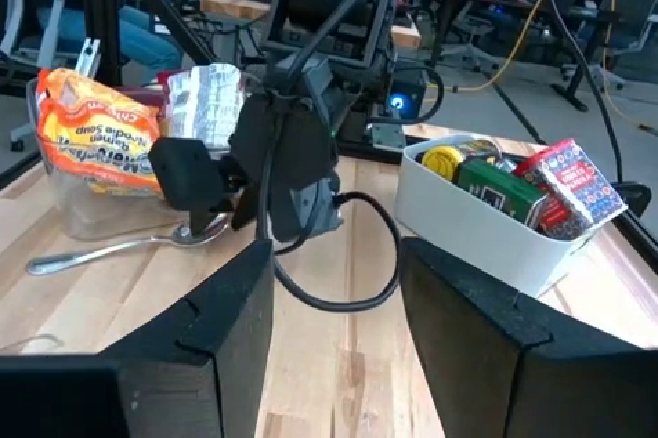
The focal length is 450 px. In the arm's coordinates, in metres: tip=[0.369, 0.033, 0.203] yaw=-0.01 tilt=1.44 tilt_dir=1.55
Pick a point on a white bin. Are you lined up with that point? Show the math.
White bin: at (458, 223)
Spot straight below the gripper: below the picture
Error right in the picture ≈ 0.162 m
Error up in the picture ≈ 0.297 m
Picture right, in the arm's axes = (cos(yaw), sin(yaw)) = (cos(-0.01), sin(-0.01)) = (1.000, -0.010)
Picture up, in the arm's axes = (-sin(yaw), cos(yaw)) = (0.010, 1.000)
Move = error right × picture right + error up × picture up = 0.162 × (1.000, -0.010) + 0.297 × (0.010, 1.000) = (0.165, 0.295) m
Goal = tip + move = (0.369, 0.033) + (0.165, 0.295) = (0.534, 0.328) m
Distance to move = √(0.165² + 0.295²) = 0.338 m
Lined up (within 0.02 m)? 0.338 ≥ 0.02, so no
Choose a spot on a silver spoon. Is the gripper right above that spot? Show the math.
Silver spoon: at (46, 265)
Spot straight below the gripper: below the picture
Error right in the picture ≈ -0.216 m
Error up in the picture ≈ 0.222 m
Picture right, in the arm's axes = (cos(yaw), sin(yaw)) = (cos(-0.01), sin(-0.01)) = (1.000, -0.010)
Picture up, in the arm's axes = (-sin(yaw), cos(yaw)) = (0.010, 1.000)
Move = error right × picture right + error up × picture up = -0.216 × (1.000, -0.010) + 0.222 × (0.010, 1.000) = (-0.214, 0.224) m
Goal = tip + move = (0.369, 0.033) + (-0.214, 0.224) = (0.155, 0.257) m
Distance to move = √((-0.214)² + 0.224²) = 0.310 m
Lined up (within 0.02 m)? 0.310 ≥ 0.02, so no
